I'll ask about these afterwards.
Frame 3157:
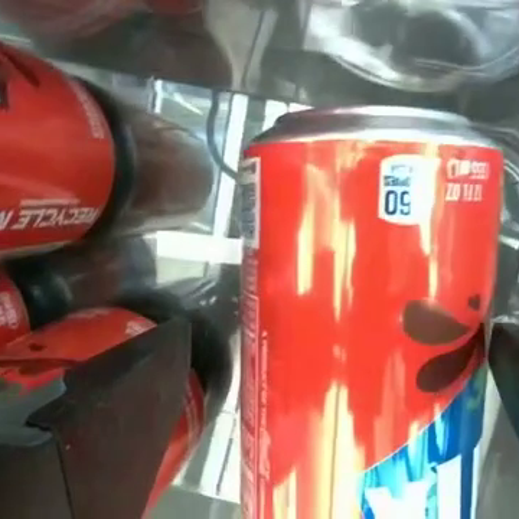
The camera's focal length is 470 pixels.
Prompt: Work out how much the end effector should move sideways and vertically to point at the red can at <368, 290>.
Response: right 0.002 m, up 0.022 m

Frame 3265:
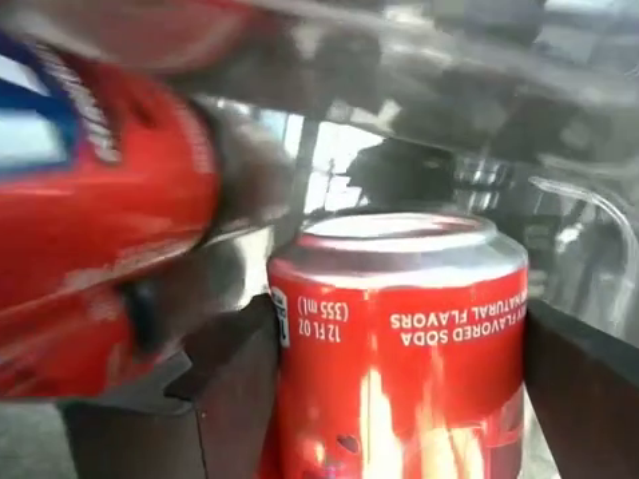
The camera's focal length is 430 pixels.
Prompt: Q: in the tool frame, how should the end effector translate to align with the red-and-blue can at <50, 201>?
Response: left 0.069 m, up 0.036 m

